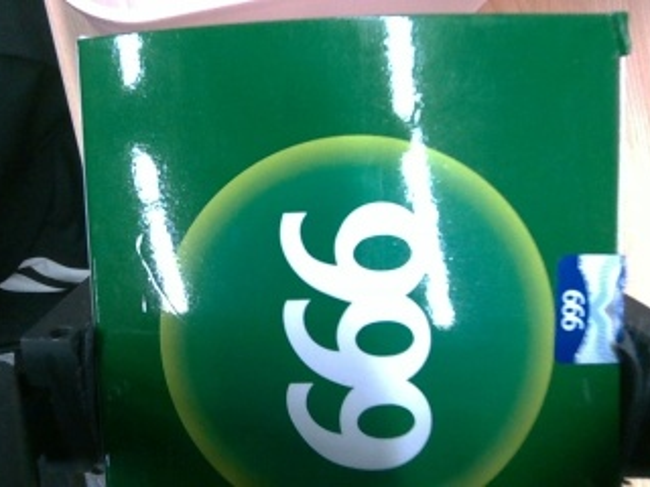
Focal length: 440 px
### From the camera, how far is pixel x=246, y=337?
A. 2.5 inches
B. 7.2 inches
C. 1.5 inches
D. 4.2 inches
A

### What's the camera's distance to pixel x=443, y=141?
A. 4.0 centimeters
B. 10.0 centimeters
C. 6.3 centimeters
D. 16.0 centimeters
C

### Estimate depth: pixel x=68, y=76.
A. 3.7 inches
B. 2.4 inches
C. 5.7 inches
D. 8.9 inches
D

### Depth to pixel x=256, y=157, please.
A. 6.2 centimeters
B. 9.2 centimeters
A

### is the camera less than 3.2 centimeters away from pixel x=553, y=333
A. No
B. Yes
A

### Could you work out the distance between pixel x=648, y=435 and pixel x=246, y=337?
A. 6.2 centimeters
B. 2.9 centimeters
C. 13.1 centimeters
A

